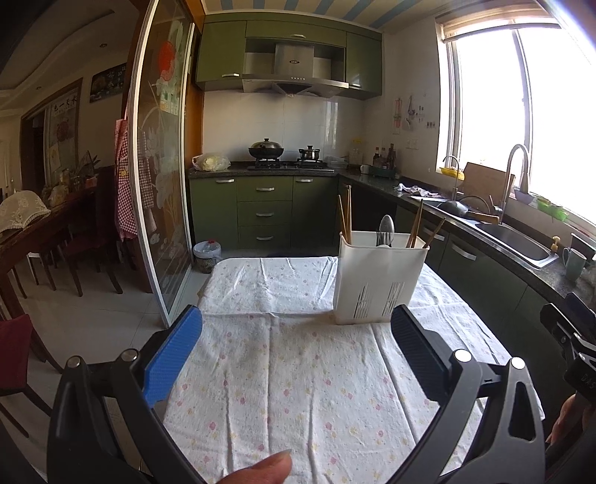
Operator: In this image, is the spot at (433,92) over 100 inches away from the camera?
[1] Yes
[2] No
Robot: 2
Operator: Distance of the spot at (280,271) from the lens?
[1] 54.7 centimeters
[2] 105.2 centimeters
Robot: 1
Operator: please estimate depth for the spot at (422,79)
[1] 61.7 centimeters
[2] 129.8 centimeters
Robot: 2
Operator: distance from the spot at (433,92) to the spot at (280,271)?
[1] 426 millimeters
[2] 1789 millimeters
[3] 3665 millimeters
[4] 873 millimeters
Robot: 2
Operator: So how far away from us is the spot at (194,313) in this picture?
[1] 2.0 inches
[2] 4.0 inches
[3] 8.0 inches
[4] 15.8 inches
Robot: 2
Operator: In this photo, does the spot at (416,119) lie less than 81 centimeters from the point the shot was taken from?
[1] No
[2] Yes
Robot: 1
